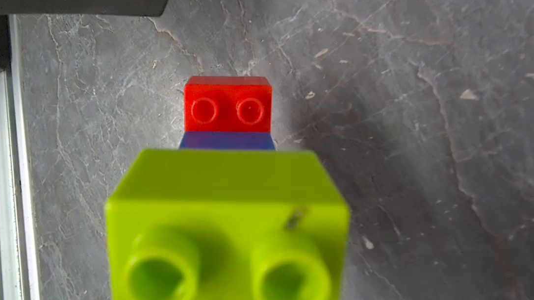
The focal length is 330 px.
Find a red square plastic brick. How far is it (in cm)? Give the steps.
Pixel: (226, 102)
Edges: (184, 103), (271, 104)
Size in pixels = sqrt((271 - 184)^2 + (104 - 103)^2) = 87 px
Actual size: about 3.1 cm
Distance from the camera = focal length * actual size / size in pixels = 330 * 3.1 / 87 = 11.8 cm
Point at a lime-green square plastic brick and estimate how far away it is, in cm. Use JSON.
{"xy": [229, 224], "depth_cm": 5.0}
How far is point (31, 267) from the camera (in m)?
0.24
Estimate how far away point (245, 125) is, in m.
0.12
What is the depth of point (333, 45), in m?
0.17
